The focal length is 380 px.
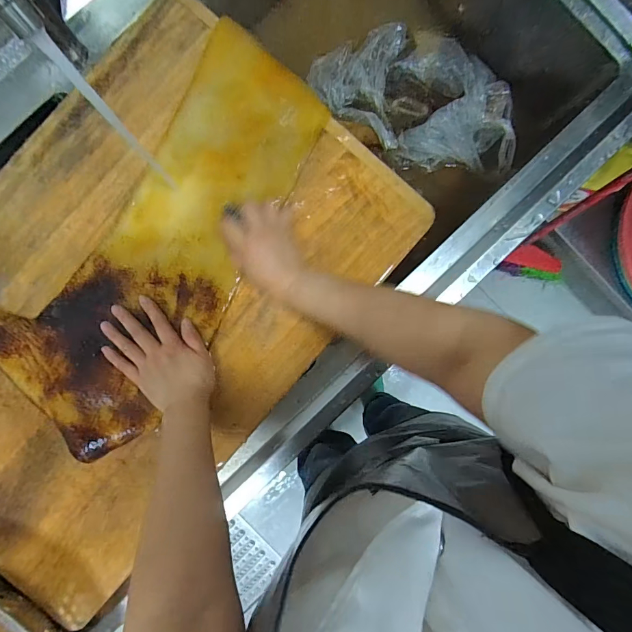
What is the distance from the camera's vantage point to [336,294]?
1.300ft

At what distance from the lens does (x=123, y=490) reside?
47.3 cm

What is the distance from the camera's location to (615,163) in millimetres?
859

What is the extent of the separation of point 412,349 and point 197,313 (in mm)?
270

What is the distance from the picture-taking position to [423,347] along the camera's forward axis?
33.2 centimetres

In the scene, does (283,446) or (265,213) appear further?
(283,446)

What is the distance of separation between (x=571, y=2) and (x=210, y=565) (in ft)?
2.621

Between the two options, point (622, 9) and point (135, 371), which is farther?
point (622, 9)

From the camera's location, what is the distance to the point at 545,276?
122.9cm

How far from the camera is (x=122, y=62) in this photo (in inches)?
18.69

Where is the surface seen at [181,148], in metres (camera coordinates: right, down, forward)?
(-0.166, -0.206, 0.471)

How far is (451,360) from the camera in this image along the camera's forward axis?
31.0 centimetres

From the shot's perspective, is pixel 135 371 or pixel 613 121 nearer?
pixel 135 371

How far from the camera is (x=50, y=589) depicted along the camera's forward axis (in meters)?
0.480

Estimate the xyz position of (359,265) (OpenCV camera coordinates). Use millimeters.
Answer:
(55, -64, 483)

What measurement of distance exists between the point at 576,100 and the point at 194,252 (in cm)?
60.7

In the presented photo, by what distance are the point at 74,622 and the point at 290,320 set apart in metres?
0.465

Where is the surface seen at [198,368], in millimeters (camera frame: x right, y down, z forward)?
(-135, 60, 439)

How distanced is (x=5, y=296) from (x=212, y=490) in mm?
360

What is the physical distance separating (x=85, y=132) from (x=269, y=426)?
44.1 cm

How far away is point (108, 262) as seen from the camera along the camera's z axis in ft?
1.556
